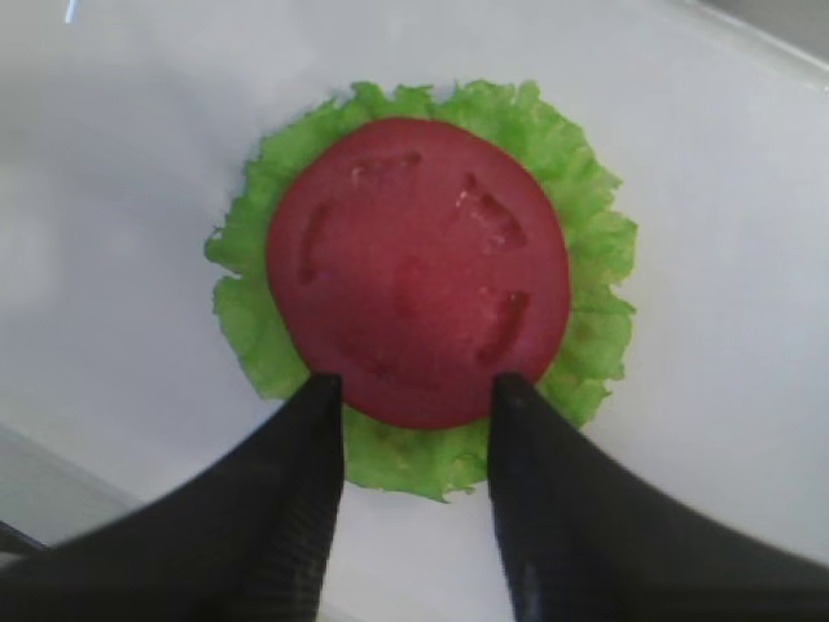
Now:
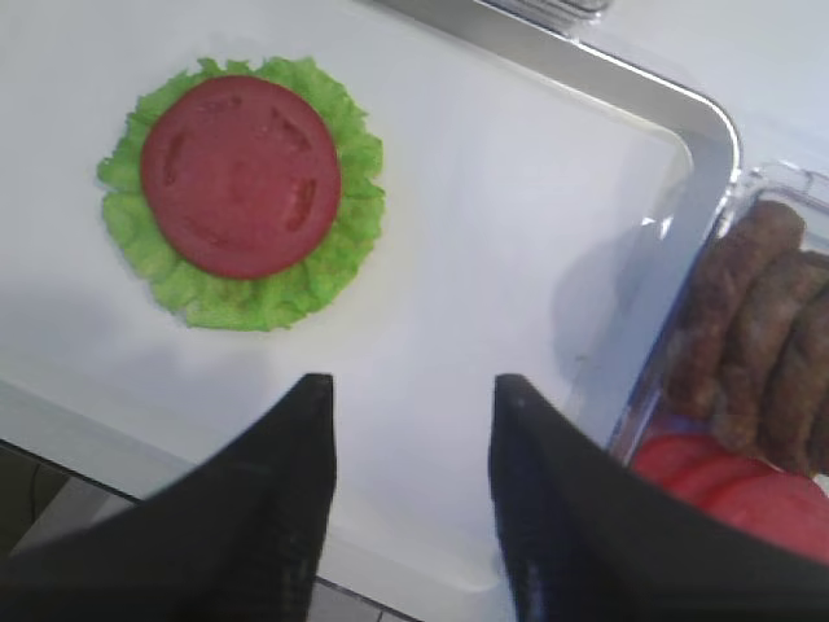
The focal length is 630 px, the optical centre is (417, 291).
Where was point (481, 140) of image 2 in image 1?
[794, 207]
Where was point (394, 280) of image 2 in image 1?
[621, 410]
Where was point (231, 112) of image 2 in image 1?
[403, 176]
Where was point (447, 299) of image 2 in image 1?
[701, 446]
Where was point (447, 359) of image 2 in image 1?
hidden
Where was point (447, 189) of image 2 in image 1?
[724, 283]
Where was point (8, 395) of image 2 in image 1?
[107, 500]
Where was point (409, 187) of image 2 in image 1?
[661, 275]
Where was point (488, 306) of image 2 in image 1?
[767, 462]
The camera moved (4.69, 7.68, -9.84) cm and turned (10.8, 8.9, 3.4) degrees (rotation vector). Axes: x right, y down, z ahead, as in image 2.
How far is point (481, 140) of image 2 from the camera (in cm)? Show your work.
In image 1: (794, 207)
Lens distortion: small
Without the rotation = (794, 207) rotated by (-10.8, -8.9, -3.4) degrees = (667, 311)
Shift in x = 667 − 481 = 186 px
Pixels from centre = 667 − 417 = 250 px
Depth = (focal length × move right − pixels from centre × move ahead) / shift = (630 × 4.69 − 250 × (-9.84)) / 186 = (2954.7 − (-2460)) / 186 = 5414.7 / 186 = 29.1 cm
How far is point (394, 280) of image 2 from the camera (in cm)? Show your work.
In image 1: (621, 410)
Lens distortion: small
Without the rotation = (621, 410) rotated by (-10.8, -8.9, -3.4) degrees = (535, 522)
Shift in y = 522 − 280 = 242 px
Pixels from centre = 522 − 291 = 231 px
Depth = (focal length × move down − pixels from centre × move ahead) / shift = (630 × 7.68 − 231 × (-9.84)) / 242 = (4838.4 − (-2273.04)) / 242 = 7111.44 / 242 = 29.4 cm
